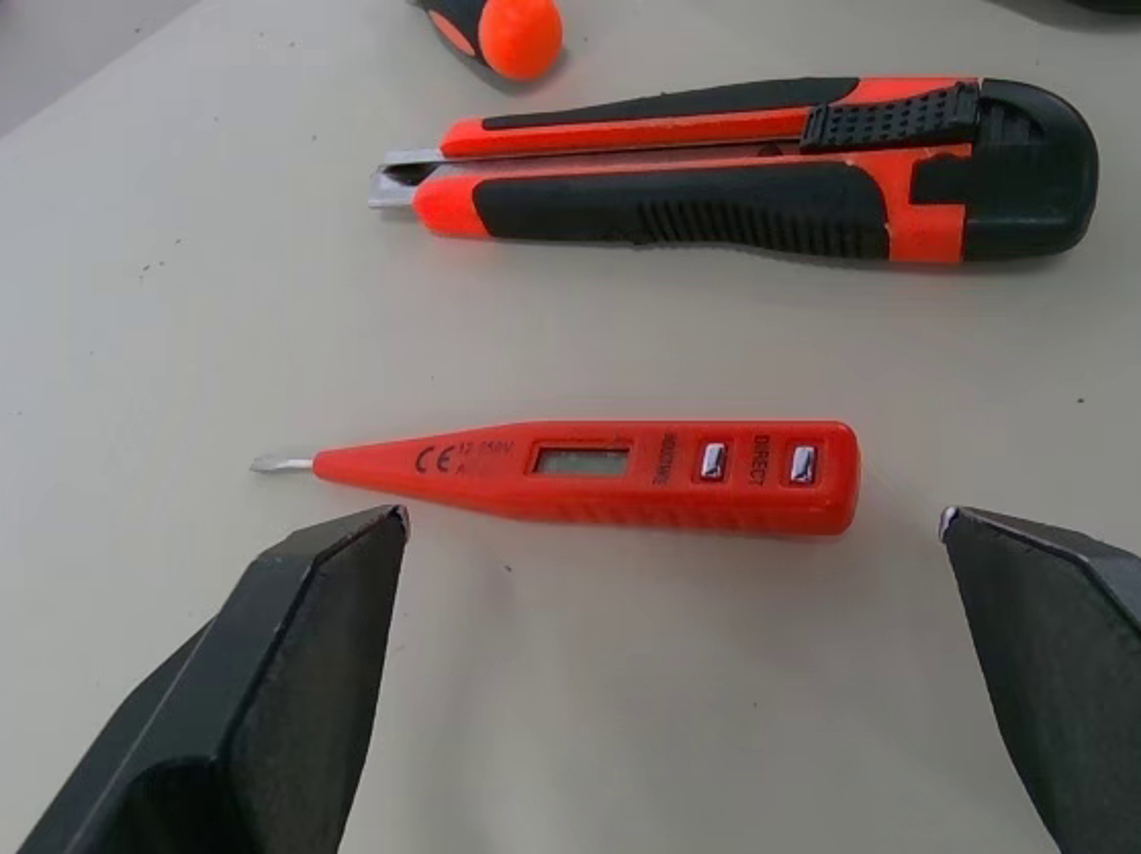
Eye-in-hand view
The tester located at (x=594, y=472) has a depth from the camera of 13.1cm.
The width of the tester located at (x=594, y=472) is 1.6cm.
